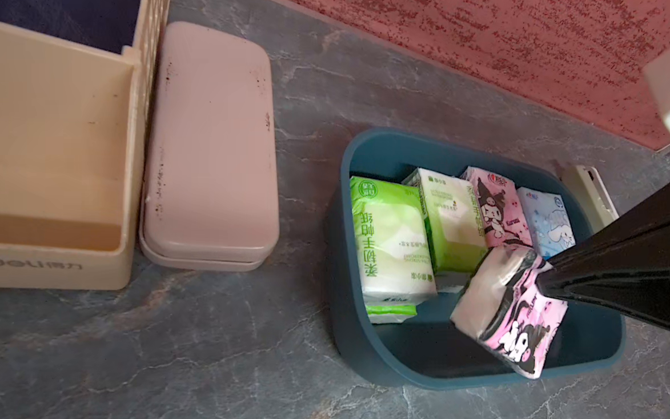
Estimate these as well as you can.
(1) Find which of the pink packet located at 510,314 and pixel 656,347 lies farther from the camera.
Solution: Pixel 656,347.
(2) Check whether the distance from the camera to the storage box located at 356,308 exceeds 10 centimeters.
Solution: Yep.
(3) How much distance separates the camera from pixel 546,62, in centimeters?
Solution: 51.0 centimeters.
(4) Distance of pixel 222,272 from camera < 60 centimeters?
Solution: Yep.
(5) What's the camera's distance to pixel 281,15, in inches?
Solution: 15.3 inches.
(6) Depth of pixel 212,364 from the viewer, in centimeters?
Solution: 22.3 centimeters.
